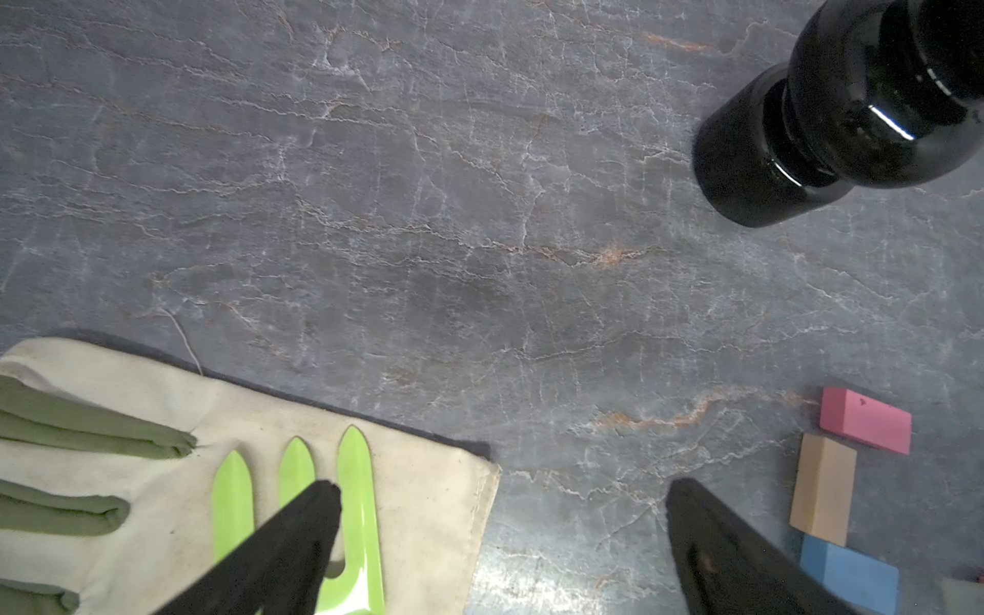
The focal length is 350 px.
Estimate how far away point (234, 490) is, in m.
0.163
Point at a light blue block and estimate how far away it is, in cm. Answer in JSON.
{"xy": [850, 572], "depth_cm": 21.9}
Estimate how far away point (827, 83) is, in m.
0.170
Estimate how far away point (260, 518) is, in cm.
16.7
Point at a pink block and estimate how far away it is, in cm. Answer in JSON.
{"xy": [865, 419], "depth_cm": 23.7}
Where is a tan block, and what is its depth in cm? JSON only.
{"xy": [822, 490], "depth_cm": 22.3}
